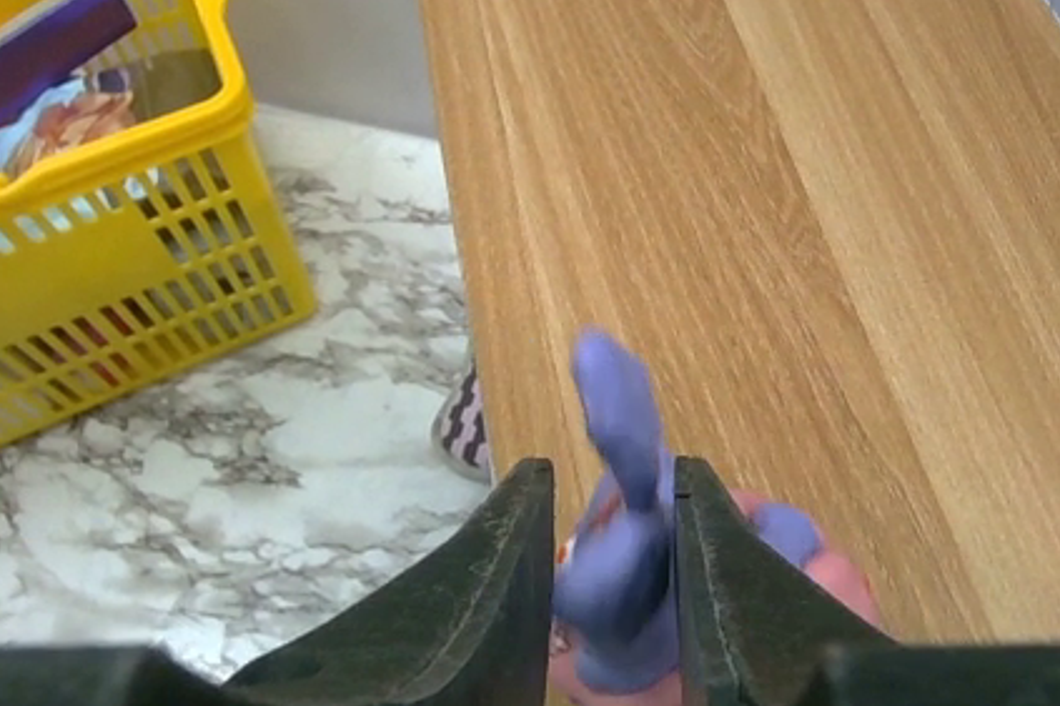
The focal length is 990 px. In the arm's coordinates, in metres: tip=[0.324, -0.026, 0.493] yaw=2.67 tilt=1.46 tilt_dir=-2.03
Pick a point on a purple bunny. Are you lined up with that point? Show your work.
Purple bunny: at (622, 569)
Going straight down, the gripper lands at: (615, 478)
Error right in the image ~ 0.001 m
Error up in the image ~ -0.012 m
Image right, in the arm's axes = (cos(yaw), sin(yaw)) = (cos(2.67), sin(2.67)) = (-0.891, 0.454)
Image up, in the arm's axes = (-sin(yaw), cos(yaw)) = (-0.454, -0.891)
Move = error right * image right + error up * image up = 0.001 * (-0.891, 0.454) + (-0.012) * (-0.454, -0.891) = (0.005, 0.011) m
Goal = tip + move = (0.324, -0.026) + (0.005, 0.011) = (0.329, -0.015) m
Distance to move = sqrt(0.005**2 + 0.011**2) = 0.012 m
Lined up (within 0.02 m)? 0.012 < 0.02, so yes
